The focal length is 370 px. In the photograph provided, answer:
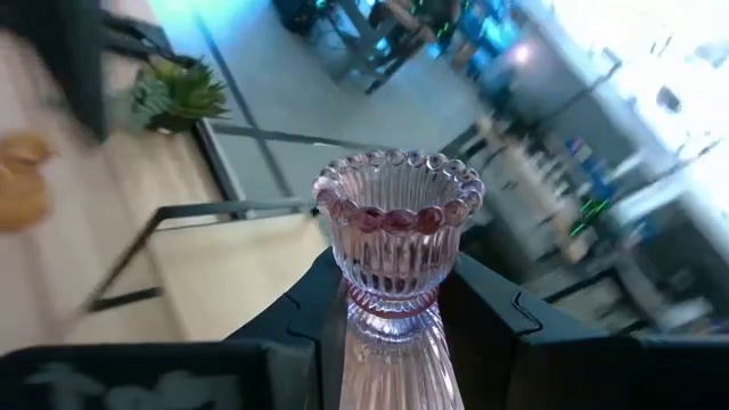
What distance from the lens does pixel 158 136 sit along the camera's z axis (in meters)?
0.55

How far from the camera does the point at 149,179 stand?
496 mm

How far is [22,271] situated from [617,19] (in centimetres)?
407.9

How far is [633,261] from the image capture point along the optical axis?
2630 millimetres

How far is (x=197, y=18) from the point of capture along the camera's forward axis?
2.41 m

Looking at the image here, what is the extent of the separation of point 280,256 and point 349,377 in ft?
0.97

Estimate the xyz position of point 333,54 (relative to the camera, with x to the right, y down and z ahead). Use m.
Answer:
(-0.274, -1.386, 3.467)

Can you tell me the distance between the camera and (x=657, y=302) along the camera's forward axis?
2.58 metres

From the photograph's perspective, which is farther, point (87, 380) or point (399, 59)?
point (399, 59)

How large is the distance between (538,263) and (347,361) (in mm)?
2956

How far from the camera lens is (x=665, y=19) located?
2963 millimetres

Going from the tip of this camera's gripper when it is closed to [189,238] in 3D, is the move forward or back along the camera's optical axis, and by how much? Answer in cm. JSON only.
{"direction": "forward", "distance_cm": 21.1}

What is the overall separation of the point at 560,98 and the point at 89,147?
372.3 cm

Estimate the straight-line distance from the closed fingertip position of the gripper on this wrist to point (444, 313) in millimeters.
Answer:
22

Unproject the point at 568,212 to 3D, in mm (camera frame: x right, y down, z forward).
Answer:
(1636, 82, 2919)

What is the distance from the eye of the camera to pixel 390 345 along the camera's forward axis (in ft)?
0.31

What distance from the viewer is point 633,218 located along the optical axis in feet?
9.61

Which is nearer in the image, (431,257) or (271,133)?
(431,257)

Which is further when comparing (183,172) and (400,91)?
(400,91)

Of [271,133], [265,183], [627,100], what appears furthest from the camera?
[627,100]

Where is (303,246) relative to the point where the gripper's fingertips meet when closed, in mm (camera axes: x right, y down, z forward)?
(-76, 31, 305)

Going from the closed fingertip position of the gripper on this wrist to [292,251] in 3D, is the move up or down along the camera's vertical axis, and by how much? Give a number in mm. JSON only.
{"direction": "down", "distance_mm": 34}

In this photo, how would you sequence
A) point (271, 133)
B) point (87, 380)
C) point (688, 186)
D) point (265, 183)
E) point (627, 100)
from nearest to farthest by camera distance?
point (87, 380), point (265, 183), point (271, 133), point (688, 186), point (627, 100)

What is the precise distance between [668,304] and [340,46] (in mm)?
3325

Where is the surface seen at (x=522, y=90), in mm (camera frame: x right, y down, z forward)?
(1537, -1073, 3548)

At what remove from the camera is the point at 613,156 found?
3059mm

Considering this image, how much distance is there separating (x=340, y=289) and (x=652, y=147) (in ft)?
12.14
